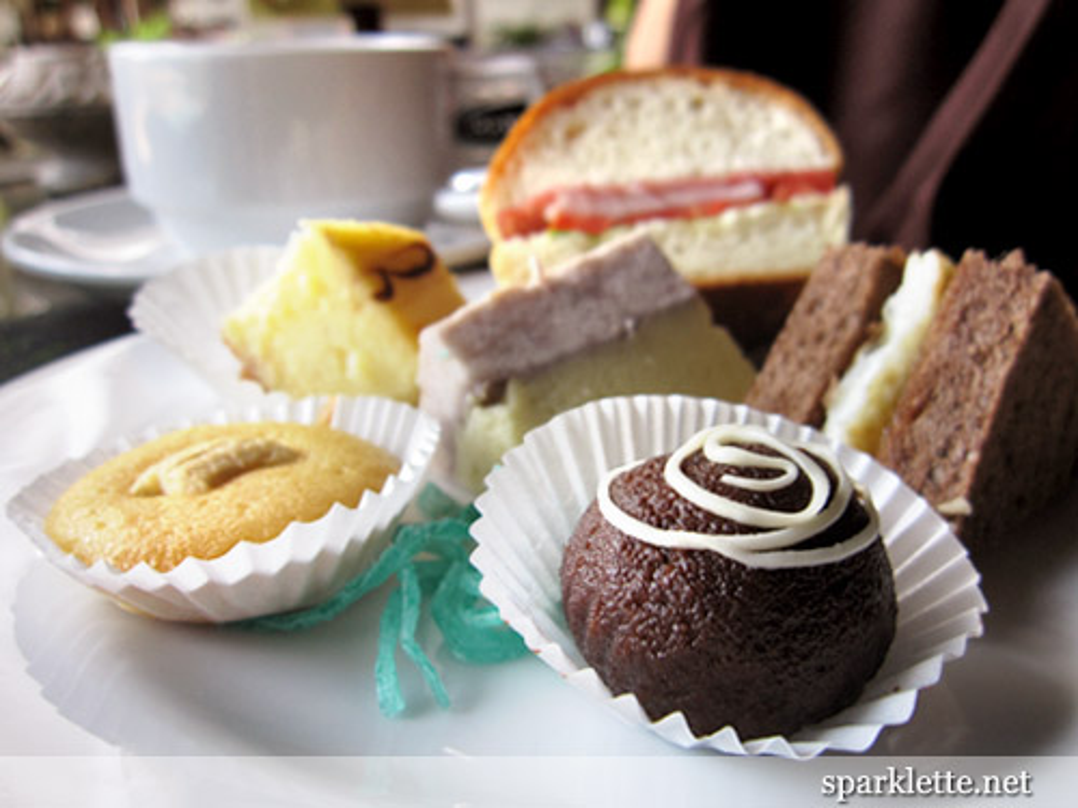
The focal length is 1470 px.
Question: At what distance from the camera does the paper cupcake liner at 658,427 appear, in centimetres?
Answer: Approx. 22.3 centimetres.

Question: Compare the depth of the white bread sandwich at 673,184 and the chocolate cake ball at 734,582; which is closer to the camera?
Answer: The chocolate cake ball.

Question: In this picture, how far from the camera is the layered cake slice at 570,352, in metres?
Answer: Approx. 0.239 metres.

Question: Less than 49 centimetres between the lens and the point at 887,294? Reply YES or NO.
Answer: YES.

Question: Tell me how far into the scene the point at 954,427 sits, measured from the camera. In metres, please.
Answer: Approx. 0.226 metres.

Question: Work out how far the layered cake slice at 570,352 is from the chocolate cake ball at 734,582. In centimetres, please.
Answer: Approx. 6.4 centimetres.

